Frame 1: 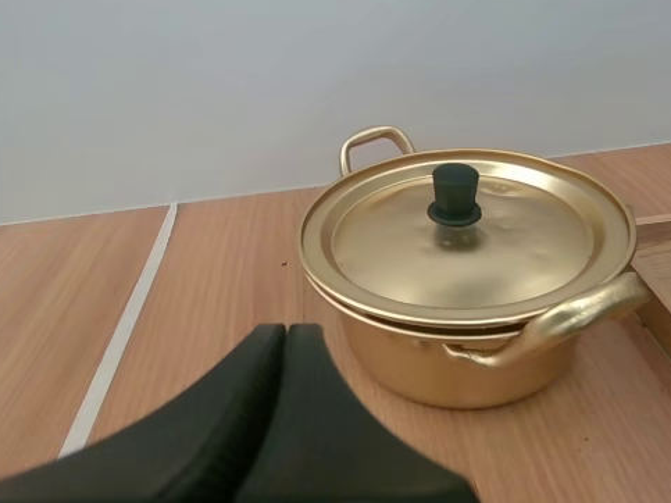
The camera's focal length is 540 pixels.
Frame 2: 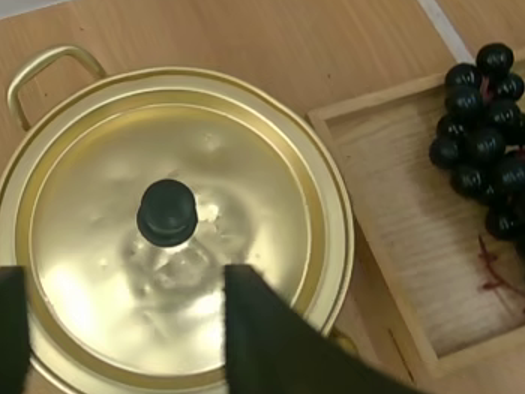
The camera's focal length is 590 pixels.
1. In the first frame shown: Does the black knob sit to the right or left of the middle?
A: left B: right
B
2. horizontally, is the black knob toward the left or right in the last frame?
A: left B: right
A
